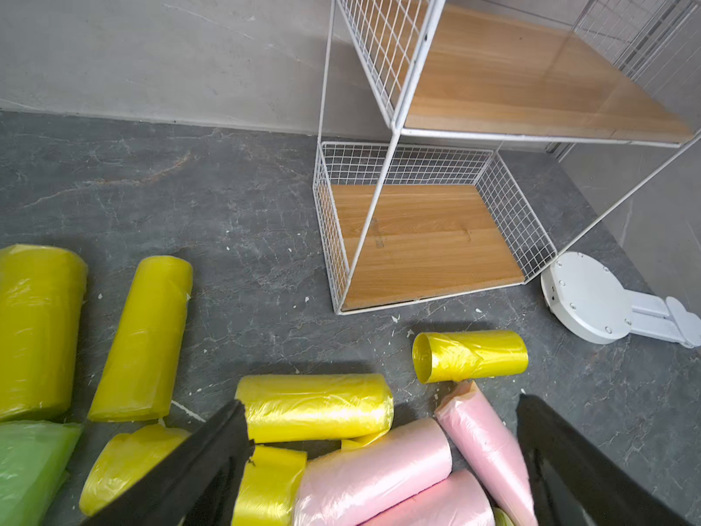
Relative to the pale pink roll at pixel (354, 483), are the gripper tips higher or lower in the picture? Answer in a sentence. In the picture, the gripper tips appear higher than the pale pink roll at pixel (354, 483).
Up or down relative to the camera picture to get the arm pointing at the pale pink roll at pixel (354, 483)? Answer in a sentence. In image space, the end effector points at the pale pink roll at pixel (354, 483) after moving down.
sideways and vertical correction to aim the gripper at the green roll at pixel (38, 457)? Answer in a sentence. Aligning the claw with the green roll at pixel (38, 457) in the gripper's frame takes 23.9 centimeters left and 12.3 centimeters down.
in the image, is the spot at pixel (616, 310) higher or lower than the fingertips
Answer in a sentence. In the image, the spot at pixel (616, 310) appears higher than the fingertips.
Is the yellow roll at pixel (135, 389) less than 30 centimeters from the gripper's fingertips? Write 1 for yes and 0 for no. 1
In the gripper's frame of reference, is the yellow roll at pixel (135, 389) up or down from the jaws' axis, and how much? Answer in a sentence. The up/down move of the end effector in its own frame that lines it up with the yellow roll at pixel (135, 389) is 10.9 centimeters down.
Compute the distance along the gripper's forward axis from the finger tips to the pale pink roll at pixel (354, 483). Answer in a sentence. Depth-wise, along the approach, the pale pink roll at pixel (354, 483) lies in front of the fingers by 6.8 centimeters.
